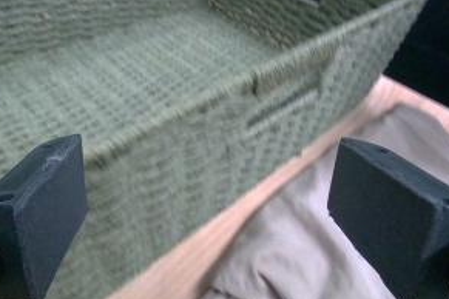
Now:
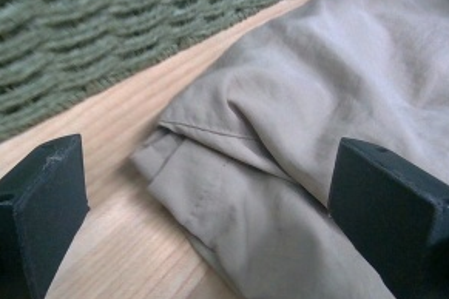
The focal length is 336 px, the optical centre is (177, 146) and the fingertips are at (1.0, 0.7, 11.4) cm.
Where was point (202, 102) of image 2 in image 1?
[241, 273]
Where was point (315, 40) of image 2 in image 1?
[314, 216]
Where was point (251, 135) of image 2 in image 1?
[275, 297]
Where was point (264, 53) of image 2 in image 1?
[280, 227]
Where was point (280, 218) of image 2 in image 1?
out of view
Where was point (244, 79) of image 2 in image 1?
[268, 258]
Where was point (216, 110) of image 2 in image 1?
[251, 279]
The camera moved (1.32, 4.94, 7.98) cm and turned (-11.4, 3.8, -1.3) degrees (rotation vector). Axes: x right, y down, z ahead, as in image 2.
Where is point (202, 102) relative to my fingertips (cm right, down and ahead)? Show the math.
In image 1: (241, 273)
Lens distortion: small
Without the rotation = (241, 273) rotated by (11.4, -3.8, 1.3) degrees = (213, 201)
Disparity in y = 201 - 102 = 99 px
Pixels from centre = 201 - 146 = 55 px
Depth = (focal length * move down - pixels from centre * move ahead) / disparity = (336 * 4.94 - 55 * 7.98) / 99 = (1659.84 - 438.9) / 99 = 1220.94 / 99 = 12.3 cm
Right of the camera = (x - centre x) * depth / focal length = (202 - 177) * 12.3 / 336 = 0.9 cm
Down from the camera = (y - centre y) * depth / focal length = (102 - 146) * 12.3 / 336 = -1.6 cm
From the fingertips = (right, down, depth) - fingertips = (0.9, -1.6, 12.3) - (1.0, 0.7, 11.4) = (-0.1, -2.3, 0.9) cm
If I closed now, would that point be between the fingertips? no
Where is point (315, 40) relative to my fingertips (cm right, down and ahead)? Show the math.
In image 1: (314, 216)
Lens distortion: small
Without the rotation = (314, 216) rotated by (11.4, -3.8, 1.3) degrees = (285, 150)
Disparity in y = 150 - 40 = 110 px
Pixels from centre = 150 - 146 = 4 px
Depth = (focal length * move down - pixels from centre * move ahead) / disparity = (336 * 4.94 - 4 * 7.98) / 110 = (1659.84 - 31.92) / 110 = 1627.92 / 110 = 14.8 cm
Right of the camera = (x - centre x) * depth / focal length = (315 - 177) * 14.8 / 336 = 6.1 cm
Down from the camera = (y - centre y) * depth / focal length = (40 - 146) * 14.8 / 336 = -4.7 cm
From the fingertips = (right, down, depth) - fingertips = (6.1, -4.7, 14.8) - (1.0, 0.7, 11.4) = (5.1, -5.4, 3.4) cm
If I closed now, would that point be between the fingertips? no
